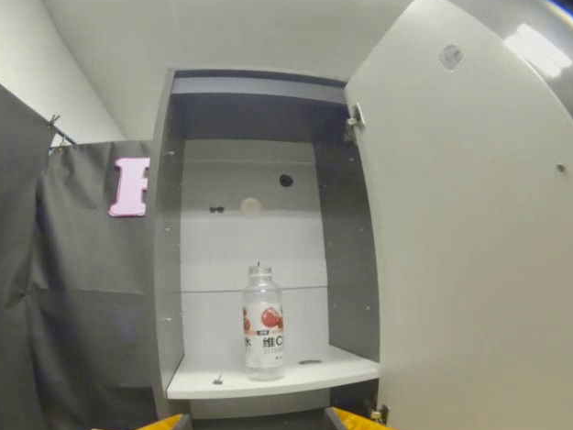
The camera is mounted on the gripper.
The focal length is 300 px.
> Pick the farther one: the surface at [315, 314] or the pale shelf near [299, 378].
the surface at [315, 314]
> What is the depth value of the cabinet near [253, 113] (millimetres)?
about 647 millimetres
> Quick one: depth of the surface at [183, 181] (millimetres)?
about 747 millimetres
> Determine whether the surface at [35, 422] or the surface at [53, 416] is closer to the camera.
the surface at [35, 422]
